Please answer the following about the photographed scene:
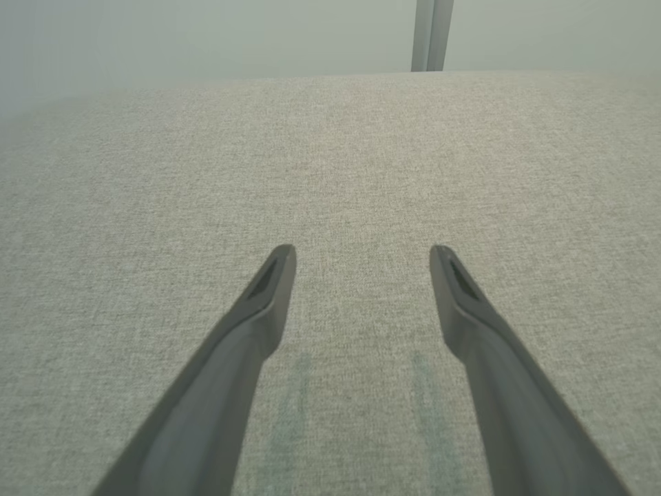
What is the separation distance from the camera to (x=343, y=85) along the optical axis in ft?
1.076

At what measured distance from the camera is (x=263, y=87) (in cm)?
33.5

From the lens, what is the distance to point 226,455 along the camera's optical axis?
0.220ft

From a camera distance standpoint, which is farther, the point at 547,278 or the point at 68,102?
the point at 68,102

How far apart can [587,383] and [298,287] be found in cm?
12.8

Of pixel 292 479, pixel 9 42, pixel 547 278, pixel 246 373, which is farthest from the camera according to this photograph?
pixel 9 42

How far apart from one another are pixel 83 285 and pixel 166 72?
0.614m

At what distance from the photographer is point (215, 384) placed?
2.64 inches

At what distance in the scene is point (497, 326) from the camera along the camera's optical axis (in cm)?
7.2

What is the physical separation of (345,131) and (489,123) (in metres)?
0.113

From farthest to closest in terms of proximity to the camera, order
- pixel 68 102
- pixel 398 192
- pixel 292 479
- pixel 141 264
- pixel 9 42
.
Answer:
pixel 9 42
pixel 68 102
pixel 398 192
pixel 141 264
pixel 292 479

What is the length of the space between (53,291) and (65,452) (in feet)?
0.265

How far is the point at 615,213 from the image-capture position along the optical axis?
0.177 meters

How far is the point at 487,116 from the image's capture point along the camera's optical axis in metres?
0.259

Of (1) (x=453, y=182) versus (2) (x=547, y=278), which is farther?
(1) (x=453, y=182)

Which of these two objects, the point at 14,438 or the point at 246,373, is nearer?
the point at 246,373

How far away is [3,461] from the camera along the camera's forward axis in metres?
0.126

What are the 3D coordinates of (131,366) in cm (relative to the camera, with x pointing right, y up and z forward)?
(-8.3, -4.9, 14.5)

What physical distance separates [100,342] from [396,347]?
13.0 cm

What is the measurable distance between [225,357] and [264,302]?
0.62 inches

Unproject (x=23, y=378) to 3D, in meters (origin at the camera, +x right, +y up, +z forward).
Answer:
(-0.129, -0.055, 0.145)

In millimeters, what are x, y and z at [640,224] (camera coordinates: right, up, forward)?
(173, 13, 171)

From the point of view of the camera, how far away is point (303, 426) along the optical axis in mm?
127
